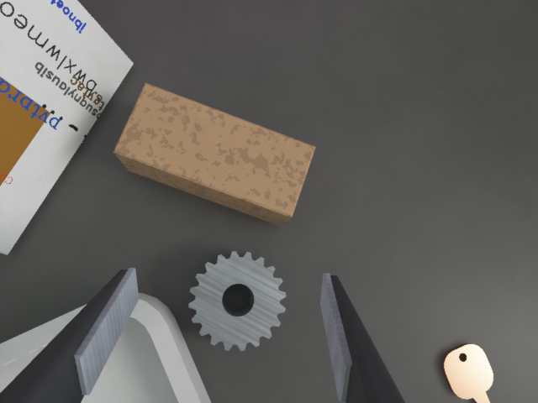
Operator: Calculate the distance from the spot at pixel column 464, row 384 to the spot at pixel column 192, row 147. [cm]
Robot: 16.1
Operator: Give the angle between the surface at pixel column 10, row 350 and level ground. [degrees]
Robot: 0
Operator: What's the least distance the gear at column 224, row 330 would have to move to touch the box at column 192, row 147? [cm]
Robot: 1.8
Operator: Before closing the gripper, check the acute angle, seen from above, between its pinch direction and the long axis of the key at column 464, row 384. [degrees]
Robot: 68
